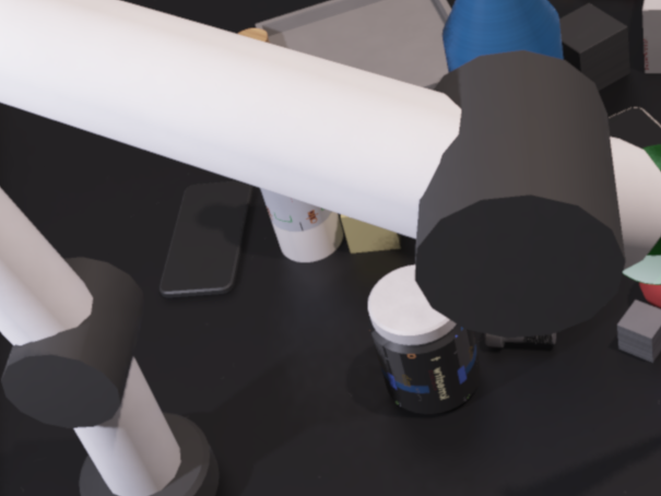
**Question:** Find the real distance, not the image one, between the jar at pixel column 420, row 347 and the cube at pixel column 595, row 45.
(A) 66.2 cm
(B) 41.2 cm
**Answer:** B

**Question:** Need to know if the cube at pixel column 595, row 45 is further from the camera than the jar at pixel column 420, row 347.
(A) Yes
(B) No
**Answer:** A

**Question:** Which one's further back, pixel column 445, row 2 or pixel column 36, row 237?
(A) pixel column 36, row 237
(B) pixel column 445, row 2
**Answer:** B

**Question:** Please tell me the depth of pixel column 66, row 103 as seen from the camera.
(A) 89.1 cm
(B) 53.8 cm
**Answer:** B

**Question:** Let me know the depth of pixel column 616, row 148.
(A) 52.0 cm
(B) 27.2 cm
**Answer:** A

**Question:** Say which is more distant from the camera: pixel column 66, row 102 or pixel column 2, row 216.
(A) pixel column 66, row 102
(B) pixel column 2, row 216
**Answer:** B

